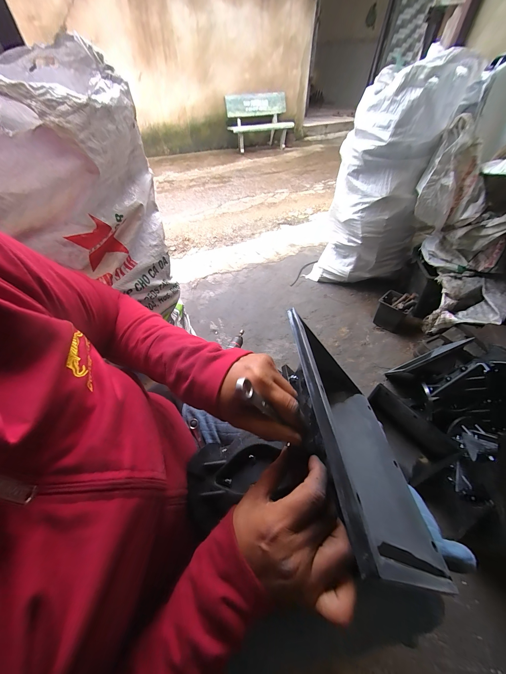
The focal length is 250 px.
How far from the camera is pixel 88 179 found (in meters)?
0.348

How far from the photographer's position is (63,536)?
0.533 ft

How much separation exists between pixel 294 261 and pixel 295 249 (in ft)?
0.489

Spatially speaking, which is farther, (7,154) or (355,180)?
(355,180)

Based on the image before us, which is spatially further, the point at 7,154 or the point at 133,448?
the point at 7,154

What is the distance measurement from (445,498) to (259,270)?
4.315 feet

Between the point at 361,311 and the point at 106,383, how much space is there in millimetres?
1274

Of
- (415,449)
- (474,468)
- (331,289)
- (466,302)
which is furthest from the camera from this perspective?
(331,289)

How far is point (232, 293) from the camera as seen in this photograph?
139.6 cm

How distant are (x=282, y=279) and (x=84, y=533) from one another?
1.428m

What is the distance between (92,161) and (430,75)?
1191 millimetres

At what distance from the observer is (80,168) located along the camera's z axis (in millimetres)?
340

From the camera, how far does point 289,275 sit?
1.515 meters

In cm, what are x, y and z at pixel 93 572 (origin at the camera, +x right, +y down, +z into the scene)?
(-10.3, 15.2, 16.1)

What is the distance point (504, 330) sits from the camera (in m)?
0.924

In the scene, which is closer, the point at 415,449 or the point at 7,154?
the point at 7,154

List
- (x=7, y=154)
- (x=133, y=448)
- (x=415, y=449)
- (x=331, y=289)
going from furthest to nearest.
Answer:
1. (x=331, y=289)
2. (x=415, y=449)
3. (x=7, y=154)
4. (x=133, y=448)

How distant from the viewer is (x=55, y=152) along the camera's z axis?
317mm

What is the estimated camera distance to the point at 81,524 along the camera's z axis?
170mm

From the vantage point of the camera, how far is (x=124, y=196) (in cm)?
46.8

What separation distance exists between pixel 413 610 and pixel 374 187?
4.205ft

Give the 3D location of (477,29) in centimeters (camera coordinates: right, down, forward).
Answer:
(110.7, -151.6, 123.2)

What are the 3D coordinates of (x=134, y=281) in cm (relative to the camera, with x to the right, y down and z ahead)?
(-24.0, -11.2, 50.4)
